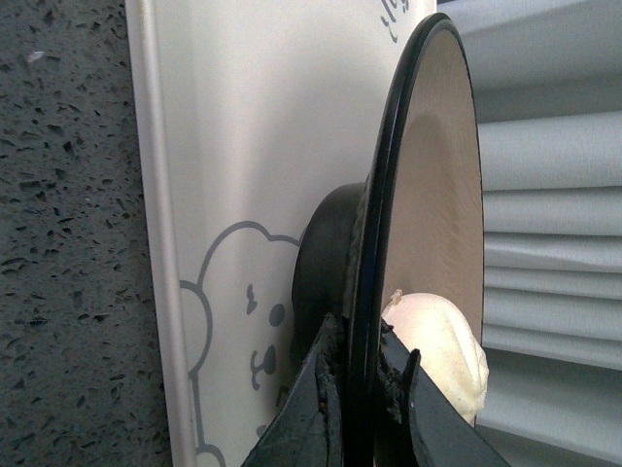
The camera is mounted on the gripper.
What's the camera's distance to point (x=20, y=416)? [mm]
80 millimetres.
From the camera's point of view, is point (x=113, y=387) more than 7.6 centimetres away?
Yes.
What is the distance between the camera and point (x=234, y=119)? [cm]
13.1 centimetres.
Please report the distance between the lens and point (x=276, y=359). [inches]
6.1 inches.
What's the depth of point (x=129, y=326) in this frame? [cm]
10.2 centimetres.
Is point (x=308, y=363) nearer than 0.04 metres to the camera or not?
No.
